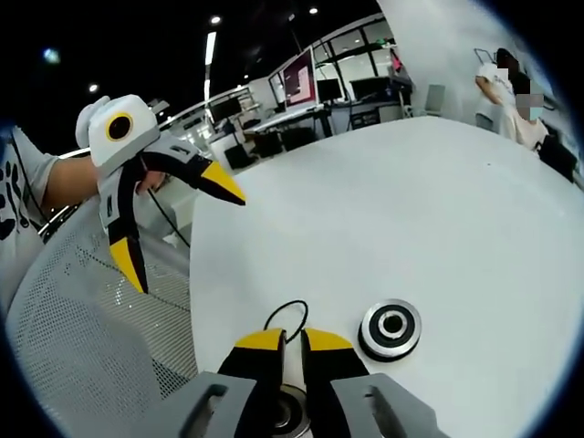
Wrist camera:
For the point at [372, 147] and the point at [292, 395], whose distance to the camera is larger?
The point at [372, 147].
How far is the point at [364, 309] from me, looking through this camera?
5.3 inches.
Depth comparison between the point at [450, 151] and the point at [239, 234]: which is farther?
The point at [450, 151].
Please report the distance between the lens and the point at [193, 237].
12.1 inches.
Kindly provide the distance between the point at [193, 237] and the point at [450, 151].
23.3 inches.
